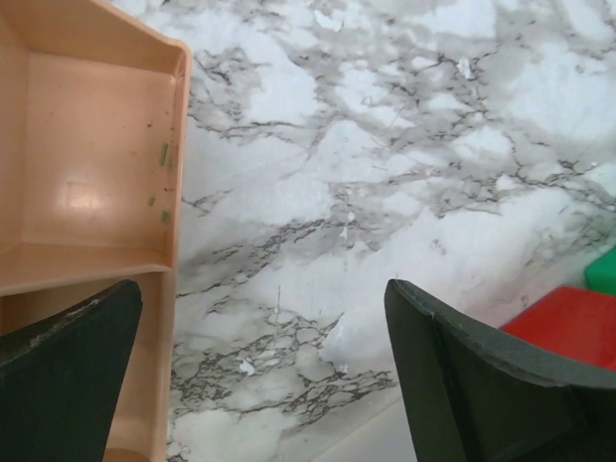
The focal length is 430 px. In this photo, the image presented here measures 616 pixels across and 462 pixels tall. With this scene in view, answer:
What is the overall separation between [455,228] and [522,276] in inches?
2.49

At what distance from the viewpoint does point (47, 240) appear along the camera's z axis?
0.584ft

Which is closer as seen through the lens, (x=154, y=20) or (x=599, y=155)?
(x=154, y=20)

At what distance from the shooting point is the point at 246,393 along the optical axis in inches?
8.63

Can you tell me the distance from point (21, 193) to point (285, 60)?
133 millimetres

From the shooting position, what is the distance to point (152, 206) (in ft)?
0.632

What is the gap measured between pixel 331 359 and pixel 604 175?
8.91 inches

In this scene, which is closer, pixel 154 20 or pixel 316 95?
pixel 154 20

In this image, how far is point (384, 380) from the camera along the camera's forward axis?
25.0 cm

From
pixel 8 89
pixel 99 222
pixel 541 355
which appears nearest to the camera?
pixel 541 355

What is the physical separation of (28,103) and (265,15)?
0.113 m

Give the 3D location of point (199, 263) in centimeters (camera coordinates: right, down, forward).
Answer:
(-5.2, 1.6, 20.4)

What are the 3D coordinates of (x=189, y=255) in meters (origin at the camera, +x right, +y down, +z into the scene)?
(-0.057, 0.012, 0.202)

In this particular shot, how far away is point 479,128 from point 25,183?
238 mm

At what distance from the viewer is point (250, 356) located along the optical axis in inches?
8.60

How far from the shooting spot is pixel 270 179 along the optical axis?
0.214 metres

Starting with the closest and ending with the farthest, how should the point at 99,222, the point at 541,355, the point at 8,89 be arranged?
the point at 541,355 < the point at 8,89 < the point at 99,222

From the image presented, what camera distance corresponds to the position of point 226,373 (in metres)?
0.214

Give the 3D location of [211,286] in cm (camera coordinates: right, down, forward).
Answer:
(-4.7, 2.7, 20.7)

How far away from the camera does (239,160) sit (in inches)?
8.16

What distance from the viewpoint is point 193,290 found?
205 millimetres

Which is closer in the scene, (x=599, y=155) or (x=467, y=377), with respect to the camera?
(x=467, y=377)

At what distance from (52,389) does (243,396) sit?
0.143 metres
